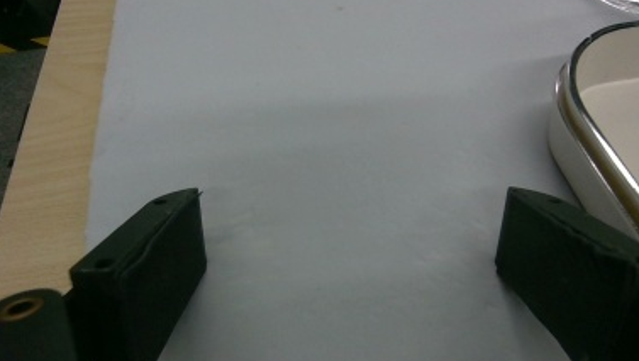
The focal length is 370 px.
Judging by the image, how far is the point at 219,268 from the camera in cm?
10.1

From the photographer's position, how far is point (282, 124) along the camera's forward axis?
12.5cm

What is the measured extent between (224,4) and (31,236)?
0.116 meters

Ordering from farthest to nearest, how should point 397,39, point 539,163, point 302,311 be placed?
point 397,39, point 539,163, point 302,311

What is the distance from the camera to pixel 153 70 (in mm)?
138

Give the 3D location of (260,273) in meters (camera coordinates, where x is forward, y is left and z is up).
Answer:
(0.101, 0.016, -0.026)

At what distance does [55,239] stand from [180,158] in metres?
0.053

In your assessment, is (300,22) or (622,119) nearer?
(622,119)

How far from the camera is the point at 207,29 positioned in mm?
149

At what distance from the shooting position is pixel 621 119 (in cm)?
11.9

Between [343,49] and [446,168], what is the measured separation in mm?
62

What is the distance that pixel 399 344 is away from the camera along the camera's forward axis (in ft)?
0.302

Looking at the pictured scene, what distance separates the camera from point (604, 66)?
0.386 ft

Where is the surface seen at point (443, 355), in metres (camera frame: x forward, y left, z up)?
(0.091, -0.031, -0.043)

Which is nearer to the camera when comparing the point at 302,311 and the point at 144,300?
the point at 144,300

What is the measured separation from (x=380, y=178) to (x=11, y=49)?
1.420 meters

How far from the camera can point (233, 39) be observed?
0.146 metres

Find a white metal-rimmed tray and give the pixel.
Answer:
(611, 138)
